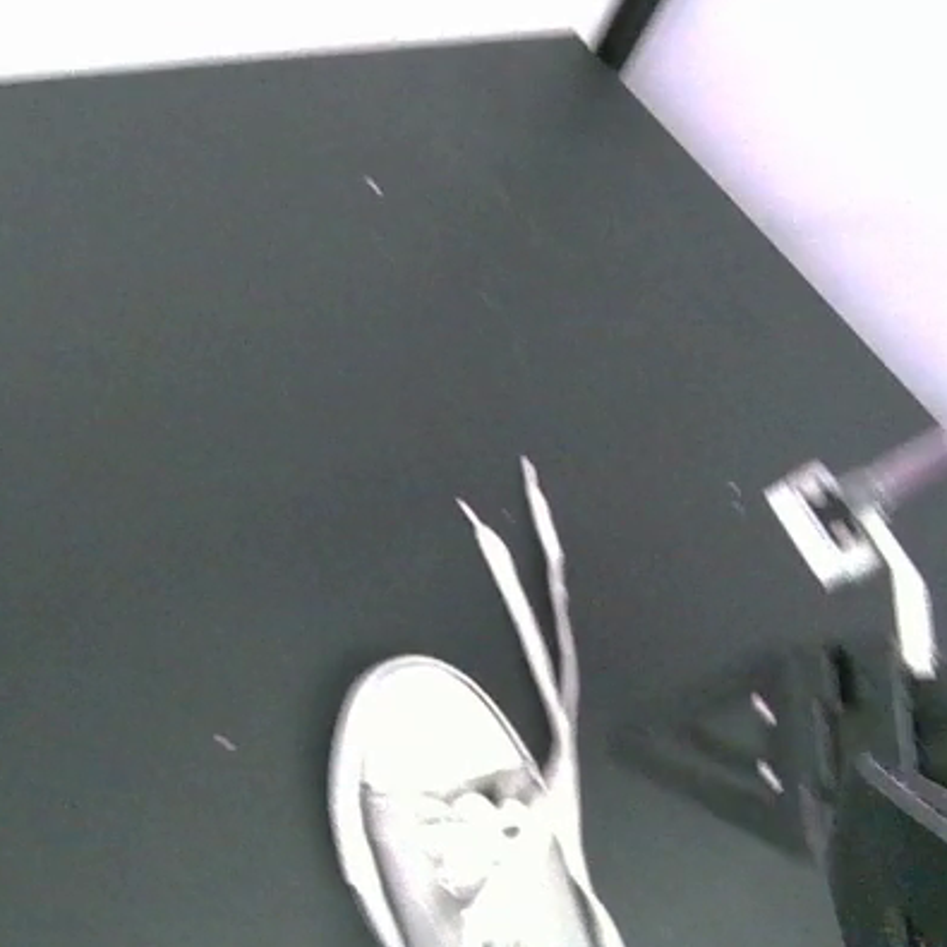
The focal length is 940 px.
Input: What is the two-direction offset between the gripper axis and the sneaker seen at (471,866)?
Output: 2.4 centimetres to the right, then 20.7 centimetres down
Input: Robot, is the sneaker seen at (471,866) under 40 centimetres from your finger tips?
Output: yep
